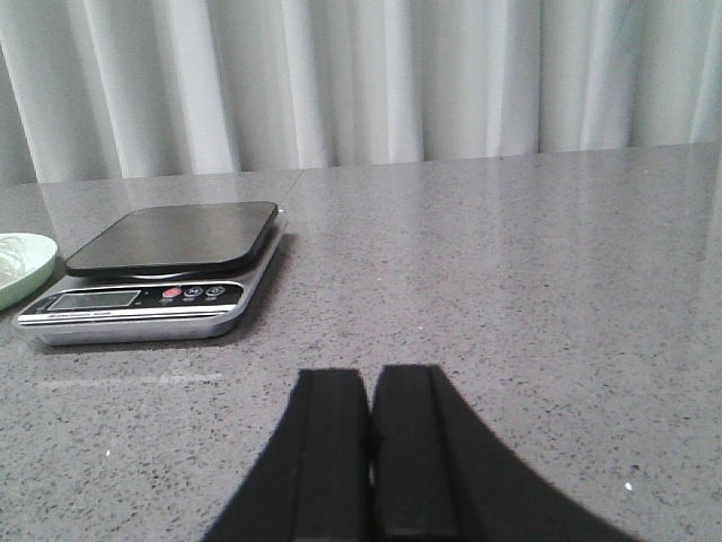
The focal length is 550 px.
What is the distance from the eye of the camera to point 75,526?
0.734 ft

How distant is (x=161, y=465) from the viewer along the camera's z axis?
0.252 m

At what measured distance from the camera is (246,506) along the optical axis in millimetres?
71

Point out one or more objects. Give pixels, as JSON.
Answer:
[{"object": "plate", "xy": [17, 265]}]

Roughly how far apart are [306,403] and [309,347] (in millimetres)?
242

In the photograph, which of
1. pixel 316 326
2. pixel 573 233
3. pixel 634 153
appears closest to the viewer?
pixel 316 326

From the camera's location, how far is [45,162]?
2.686 ft

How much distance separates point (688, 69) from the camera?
734 mm

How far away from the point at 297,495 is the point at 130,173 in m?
0.822

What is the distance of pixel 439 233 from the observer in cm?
50.2

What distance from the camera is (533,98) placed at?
0.755m

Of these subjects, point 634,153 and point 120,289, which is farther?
point 634,153

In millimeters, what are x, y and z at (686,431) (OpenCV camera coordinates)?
(145, 76, 246)

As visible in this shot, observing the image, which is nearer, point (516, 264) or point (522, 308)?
point (522, 308)

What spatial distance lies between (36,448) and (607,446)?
264 mm

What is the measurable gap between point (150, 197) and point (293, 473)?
2.203 ft

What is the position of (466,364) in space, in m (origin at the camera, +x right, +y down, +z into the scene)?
(0.060, 0.059, 0.306)

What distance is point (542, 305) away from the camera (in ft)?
1.189
